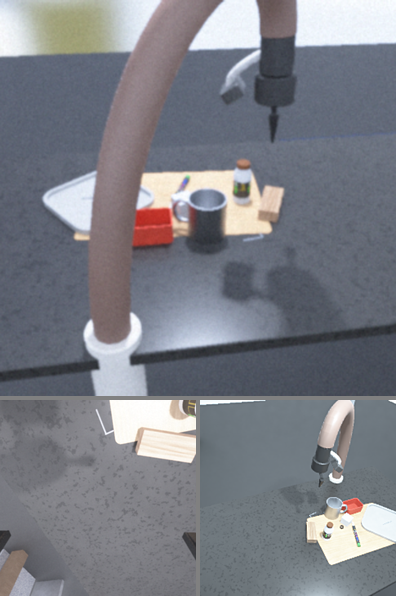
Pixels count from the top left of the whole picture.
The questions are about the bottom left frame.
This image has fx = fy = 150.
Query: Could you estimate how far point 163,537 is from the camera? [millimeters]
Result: 456 mm.
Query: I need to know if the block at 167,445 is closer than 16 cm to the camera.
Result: No.
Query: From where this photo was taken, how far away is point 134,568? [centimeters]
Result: 56.2 cm.
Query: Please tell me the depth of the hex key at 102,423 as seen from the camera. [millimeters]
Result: 281 mm.
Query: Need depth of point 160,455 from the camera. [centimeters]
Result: 28.5 cm.
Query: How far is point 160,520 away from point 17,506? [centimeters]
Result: 148.7 cm.
